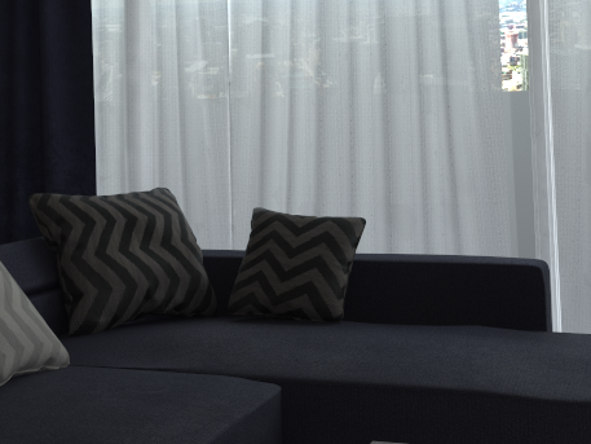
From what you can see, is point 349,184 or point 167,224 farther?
point 349,184

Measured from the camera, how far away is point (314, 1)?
454 cm

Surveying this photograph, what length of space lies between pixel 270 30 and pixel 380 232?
0.91 metres

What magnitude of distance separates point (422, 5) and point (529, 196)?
32.9 inches

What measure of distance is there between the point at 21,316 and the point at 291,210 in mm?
1760

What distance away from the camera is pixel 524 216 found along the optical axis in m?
4.48

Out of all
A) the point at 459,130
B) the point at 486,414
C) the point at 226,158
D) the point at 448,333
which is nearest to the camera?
the point at 486,414

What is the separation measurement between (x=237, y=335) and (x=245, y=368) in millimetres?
280

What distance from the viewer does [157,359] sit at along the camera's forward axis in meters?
3.36

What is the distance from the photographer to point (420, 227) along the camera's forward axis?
4497 millimetres

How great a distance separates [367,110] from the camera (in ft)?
14.9

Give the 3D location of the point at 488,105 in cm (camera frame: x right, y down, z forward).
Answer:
(73, -44, 437)

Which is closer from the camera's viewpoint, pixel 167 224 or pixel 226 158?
pixel 167 224

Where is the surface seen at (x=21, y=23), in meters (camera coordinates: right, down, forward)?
(-1.19, -0.85, 4.86)

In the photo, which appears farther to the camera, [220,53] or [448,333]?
[220,53]

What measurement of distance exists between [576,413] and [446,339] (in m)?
0.61

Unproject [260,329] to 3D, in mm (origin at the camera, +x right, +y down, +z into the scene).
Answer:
(-108, 318, 3580)

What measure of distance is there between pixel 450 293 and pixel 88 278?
117 cm

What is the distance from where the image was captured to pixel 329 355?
10.7 ft

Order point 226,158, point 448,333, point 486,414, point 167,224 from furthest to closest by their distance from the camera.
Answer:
1. point 226,158
2. point 167,224
3. point 448,333
4. point 486,414

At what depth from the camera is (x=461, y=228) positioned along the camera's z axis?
174 inches

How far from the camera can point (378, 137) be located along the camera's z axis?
4.54 metres

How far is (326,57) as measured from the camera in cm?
452
